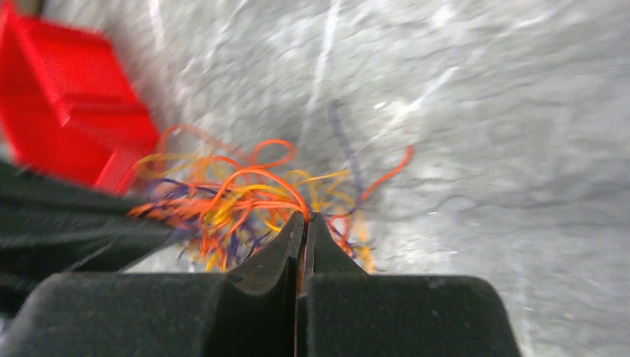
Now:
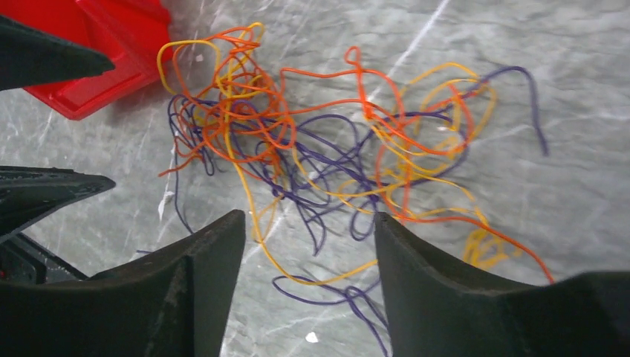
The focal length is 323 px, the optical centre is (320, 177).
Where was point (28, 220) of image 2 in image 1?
moved
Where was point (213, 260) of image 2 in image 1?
on the gripper
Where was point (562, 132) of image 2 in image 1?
[490, 59]
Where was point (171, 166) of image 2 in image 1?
hidden
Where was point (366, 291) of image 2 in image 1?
hidden
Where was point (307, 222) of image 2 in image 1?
hidden
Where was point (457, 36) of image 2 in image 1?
[359, 17]
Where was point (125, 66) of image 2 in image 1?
[121, 160]
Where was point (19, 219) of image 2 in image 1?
moved
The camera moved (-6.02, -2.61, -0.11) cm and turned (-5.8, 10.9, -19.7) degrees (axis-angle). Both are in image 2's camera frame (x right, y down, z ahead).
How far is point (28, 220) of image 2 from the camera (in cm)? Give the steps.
Same point in image 1: it moved, so can't triangulate
Depth: about 16.2 cm
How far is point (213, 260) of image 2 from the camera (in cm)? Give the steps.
Same point in image 1: it moves with the camera, so can't triangulate
Depth: about 10.5 cm
